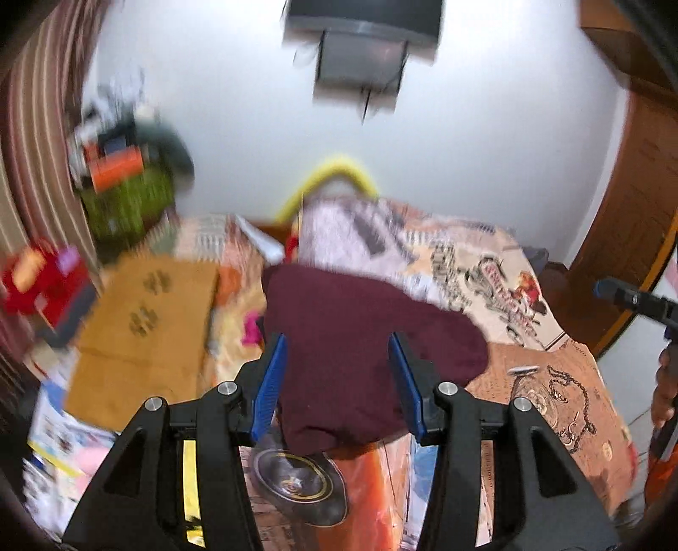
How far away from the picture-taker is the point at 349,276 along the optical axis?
0.404m

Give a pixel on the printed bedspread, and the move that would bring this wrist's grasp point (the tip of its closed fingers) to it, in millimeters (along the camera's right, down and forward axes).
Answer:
[487, 270], offset (424, -44, 530)

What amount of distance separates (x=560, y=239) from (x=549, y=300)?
24.74 inches

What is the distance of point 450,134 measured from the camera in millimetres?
1189

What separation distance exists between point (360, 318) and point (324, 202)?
1.403ft

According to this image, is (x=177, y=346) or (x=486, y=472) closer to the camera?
(x=486, y=472)

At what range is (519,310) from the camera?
22.94 inches

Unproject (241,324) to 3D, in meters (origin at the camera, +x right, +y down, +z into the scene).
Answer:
(-0.201, 0.104, 0.498)

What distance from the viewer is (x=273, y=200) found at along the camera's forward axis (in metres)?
1.441

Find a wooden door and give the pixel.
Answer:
(628,220)

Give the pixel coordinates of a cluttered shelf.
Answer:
(123, 178)

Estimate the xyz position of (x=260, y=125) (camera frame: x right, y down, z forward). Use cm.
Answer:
(-41.4, -77.3, 115.5)

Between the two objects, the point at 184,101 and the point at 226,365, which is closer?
the point at 226,365

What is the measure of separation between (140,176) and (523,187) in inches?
88.93

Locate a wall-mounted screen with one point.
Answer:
(364, 12)

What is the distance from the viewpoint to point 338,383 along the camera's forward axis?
233 millimetres

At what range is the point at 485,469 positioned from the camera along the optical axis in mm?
247

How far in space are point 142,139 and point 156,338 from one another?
3.373ft

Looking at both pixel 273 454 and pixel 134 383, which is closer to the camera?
pixel 273 454

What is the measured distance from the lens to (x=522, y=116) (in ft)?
3.462

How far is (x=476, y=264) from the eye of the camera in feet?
2.182

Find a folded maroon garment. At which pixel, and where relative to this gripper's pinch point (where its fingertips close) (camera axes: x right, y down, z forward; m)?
[356,361], offset (0.017, 0.053, 0.121)

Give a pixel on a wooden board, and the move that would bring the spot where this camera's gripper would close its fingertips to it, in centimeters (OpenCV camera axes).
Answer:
(140, 334), offset (-44.2, 10.0, 31.1)
